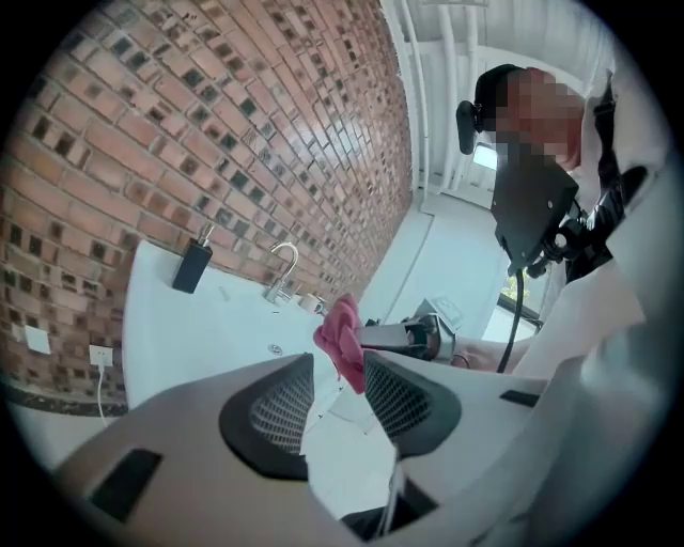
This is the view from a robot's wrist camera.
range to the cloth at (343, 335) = 188 millimetres
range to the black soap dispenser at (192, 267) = 336 millimetres
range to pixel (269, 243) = 646 millimetres
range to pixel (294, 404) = 83 millimetres
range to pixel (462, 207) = 1905 millimetres
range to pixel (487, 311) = 1496 millimetres
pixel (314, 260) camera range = 958 millimetres
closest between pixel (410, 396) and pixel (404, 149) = pixel (410, 396)
